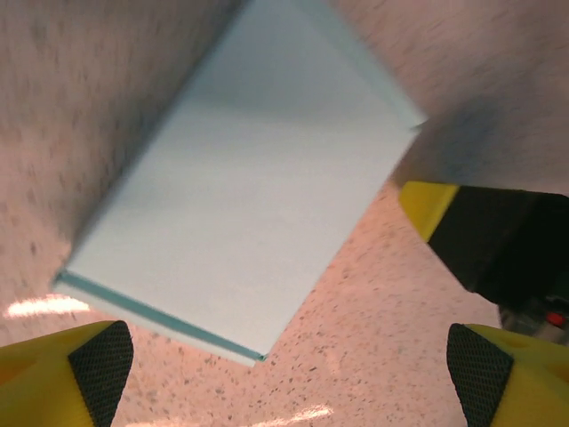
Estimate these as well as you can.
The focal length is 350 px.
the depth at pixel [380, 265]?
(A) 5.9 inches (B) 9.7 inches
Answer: (B) 9.7 inches
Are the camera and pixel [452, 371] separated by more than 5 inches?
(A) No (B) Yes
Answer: (A) No
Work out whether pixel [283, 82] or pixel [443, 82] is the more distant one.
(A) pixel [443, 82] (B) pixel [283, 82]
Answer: (A) pixel [443, 82]
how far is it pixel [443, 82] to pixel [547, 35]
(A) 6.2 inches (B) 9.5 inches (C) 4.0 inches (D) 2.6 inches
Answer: (C) 4.0 inches
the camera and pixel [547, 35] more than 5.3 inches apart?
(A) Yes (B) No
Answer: (A) Yes
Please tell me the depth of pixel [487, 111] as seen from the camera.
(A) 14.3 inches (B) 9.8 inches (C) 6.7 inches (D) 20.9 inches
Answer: (B) 9.8 inches
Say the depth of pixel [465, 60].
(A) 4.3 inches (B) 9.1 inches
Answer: (B) 9.1 inches
